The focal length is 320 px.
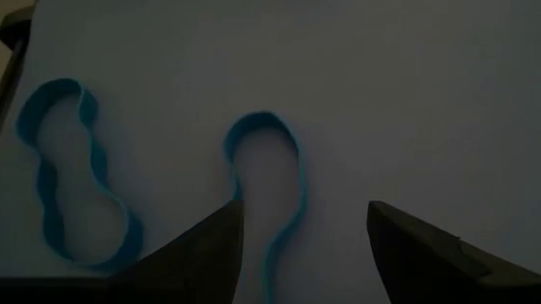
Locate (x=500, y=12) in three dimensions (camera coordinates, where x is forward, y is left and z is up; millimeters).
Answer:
(229, -170, 103)

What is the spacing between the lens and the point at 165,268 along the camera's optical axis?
6.0 centimetres

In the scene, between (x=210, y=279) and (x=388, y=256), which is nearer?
(x=210, y=279)

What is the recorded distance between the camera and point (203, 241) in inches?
2.85

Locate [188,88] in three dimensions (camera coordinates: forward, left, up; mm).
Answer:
(230, 58, 45)

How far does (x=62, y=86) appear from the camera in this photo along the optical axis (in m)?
0.236

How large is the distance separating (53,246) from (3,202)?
0.212ft

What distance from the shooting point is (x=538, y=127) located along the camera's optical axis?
0.567 ft

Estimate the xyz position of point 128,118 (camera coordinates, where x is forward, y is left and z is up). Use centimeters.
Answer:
(22.2, 9.8, 2.3)

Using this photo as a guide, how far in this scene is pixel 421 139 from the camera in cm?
17.9

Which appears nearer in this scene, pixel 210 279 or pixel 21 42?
pixel 210 279

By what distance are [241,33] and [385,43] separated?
0.365ft

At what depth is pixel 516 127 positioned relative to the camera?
0.175m

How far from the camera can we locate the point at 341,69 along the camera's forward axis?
219 millimetres

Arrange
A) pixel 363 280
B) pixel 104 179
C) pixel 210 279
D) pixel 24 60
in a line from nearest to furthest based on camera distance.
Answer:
1. pixel 210 279
2. pixel 363 280
3. pixel 104 179
4. pixel 24 60

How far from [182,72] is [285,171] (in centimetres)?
11.9

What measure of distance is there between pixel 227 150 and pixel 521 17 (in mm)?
229

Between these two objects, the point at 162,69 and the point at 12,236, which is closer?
the point at 12,236

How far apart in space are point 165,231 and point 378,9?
8.88 inches

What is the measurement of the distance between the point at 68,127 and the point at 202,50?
111mm

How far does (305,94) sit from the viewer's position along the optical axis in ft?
0.692

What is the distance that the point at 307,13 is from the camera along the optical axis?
260 millimetres

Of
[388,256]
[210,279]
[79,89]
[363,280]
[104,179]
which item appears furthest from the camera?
[79,89]
